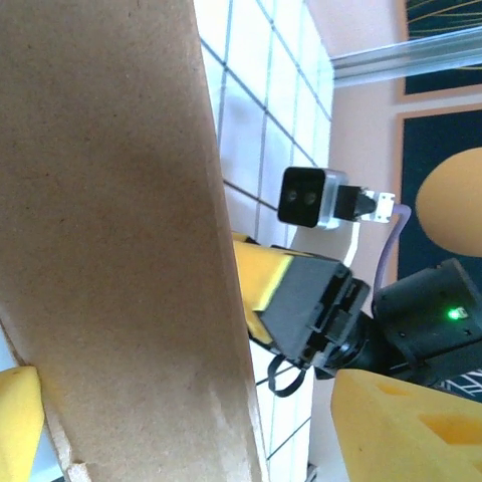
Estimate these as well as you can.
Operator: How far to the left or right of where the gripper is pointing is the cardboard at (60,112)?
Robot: left by 2.6 cm
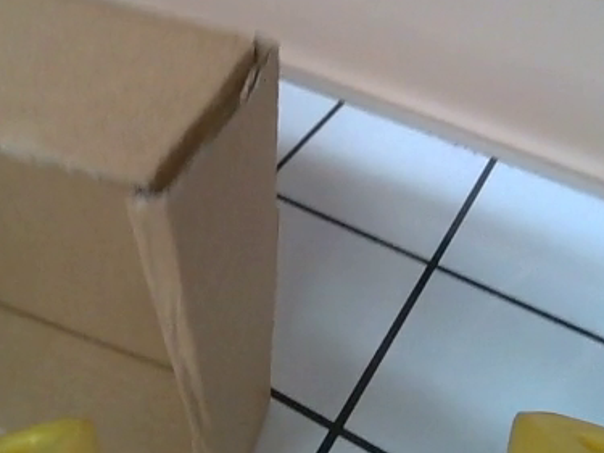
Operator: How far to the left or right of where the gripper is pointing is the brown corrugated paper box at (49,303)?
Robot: left by 10.1 cm
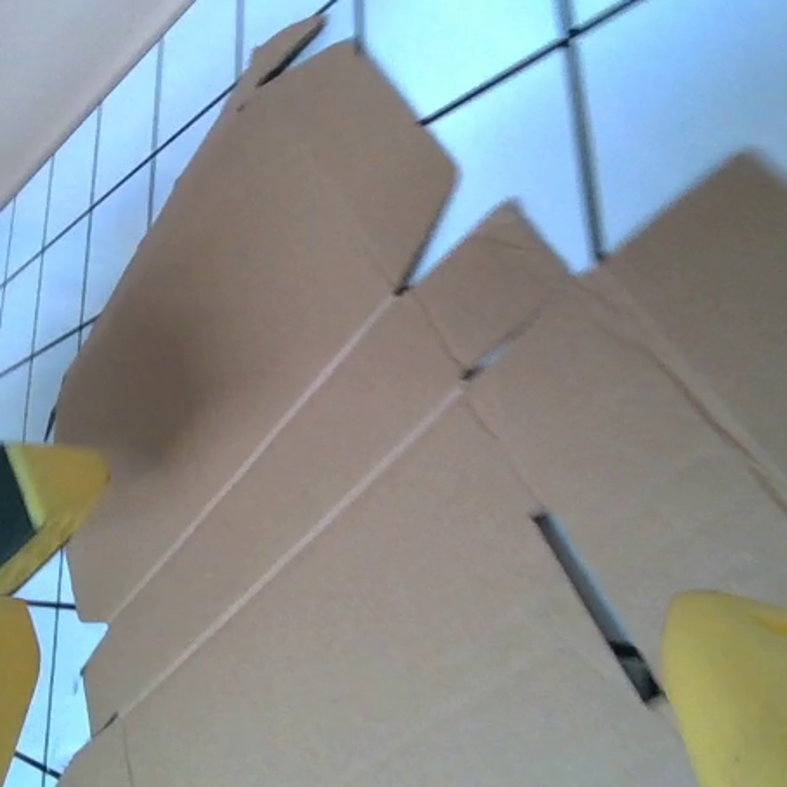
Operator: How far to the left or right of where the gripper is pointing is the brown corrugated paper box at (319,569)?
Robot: left by 0.8 cm
